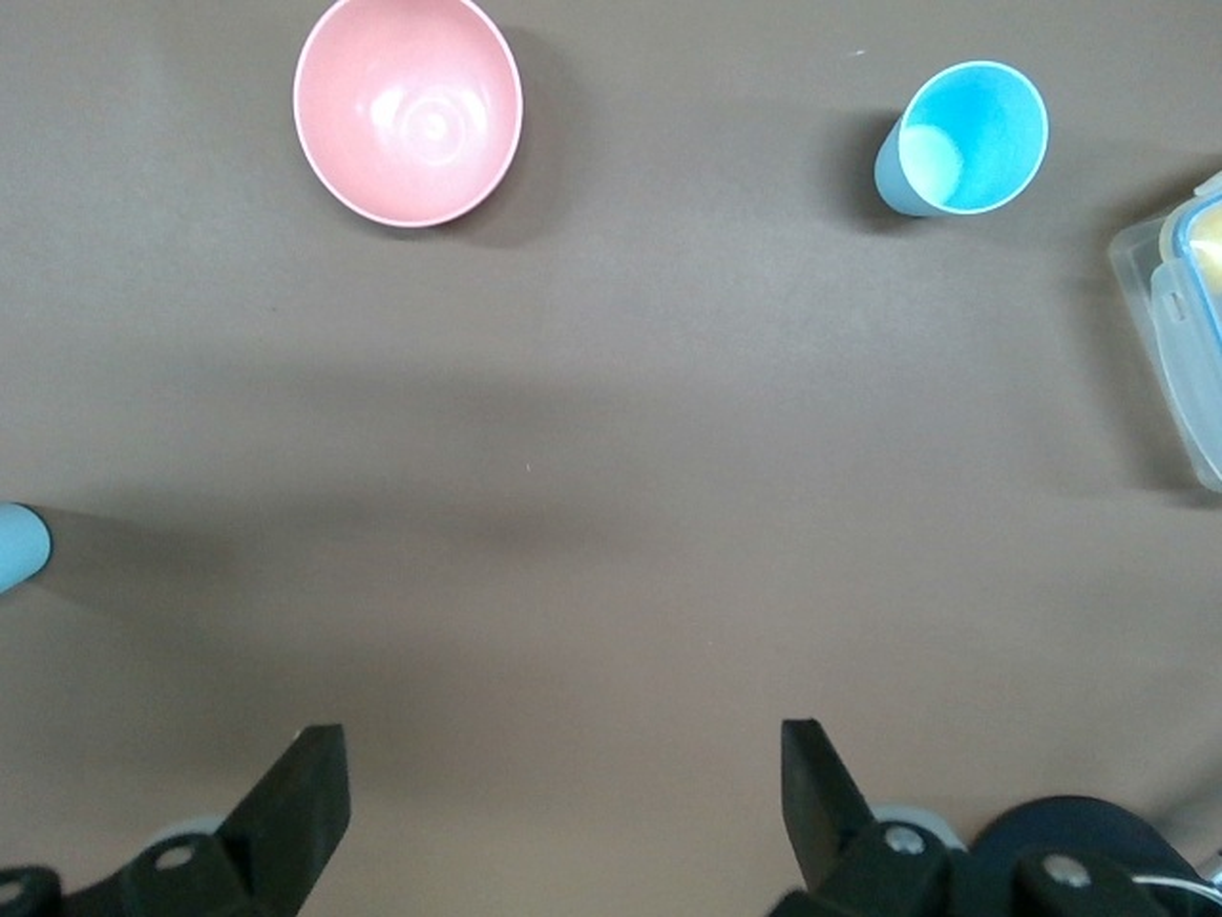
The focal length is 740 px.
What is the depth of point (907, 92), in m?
0.454
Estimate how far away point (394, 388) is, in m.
0.505
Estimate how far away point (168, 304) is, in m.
0.502
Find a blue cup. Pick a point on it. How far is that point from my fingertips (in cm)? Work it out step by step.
Where the fingertips would meet: pixel (567, 730), depth ≈ 16.4 cm
Blue cup: pixel (965, 148), depth ≈ 44.8 cm
Forward = object depth − fingertip depth = 44.8 − 16.4 = 28.4 cm
Right of the fingertips ≈ 22.4 cm
Down from the fingertips ≈ -25.1 cm
Distance = √(forward² + right² + down²) = √(28.4² + 22.4² + (-25.1)²) = 44.0 cm
